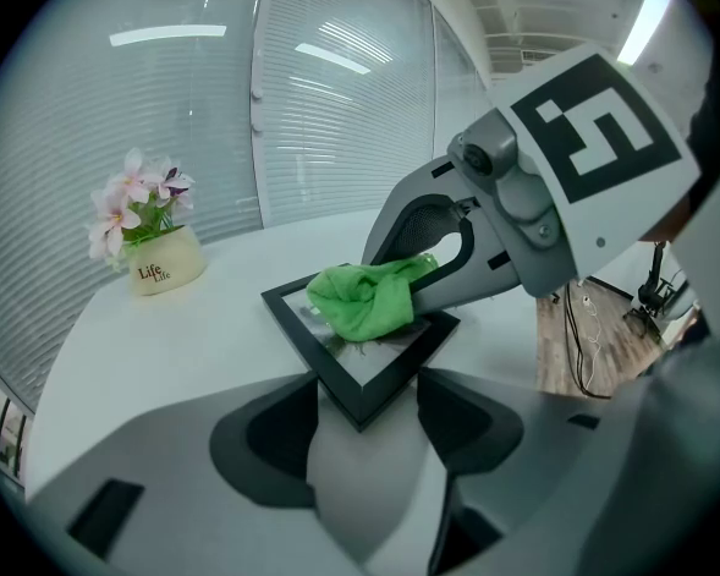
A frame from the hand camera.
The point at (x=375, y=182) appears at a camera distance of 71.7cm.
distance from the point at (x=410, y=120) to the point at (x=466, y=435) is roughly 110.5cm
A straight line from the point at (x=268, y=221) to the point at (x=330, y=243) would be 28.2cm long.
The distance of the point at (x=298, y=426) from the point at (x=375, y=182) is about 83.2cm.
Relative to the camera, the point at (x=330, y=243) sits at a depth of 33.6cm.
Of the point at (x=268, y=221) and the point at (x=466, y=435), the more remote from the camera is the point at (x=268, y=221).
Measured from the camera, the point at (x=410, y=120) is 69.0cm away.
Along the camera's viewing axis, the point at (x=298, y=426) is 6.5cm out.
